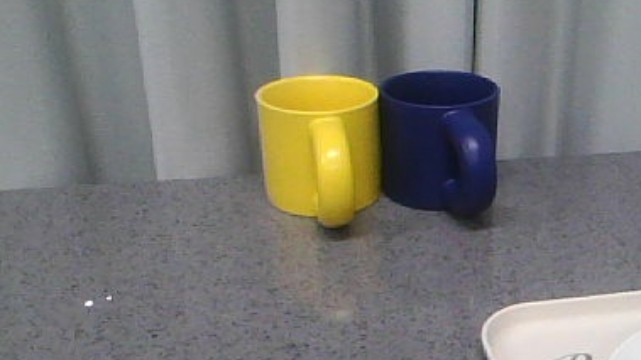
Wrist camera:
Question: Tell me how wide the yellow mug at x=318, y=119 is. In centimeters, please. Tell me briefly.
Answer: About 8.4 centimeters.

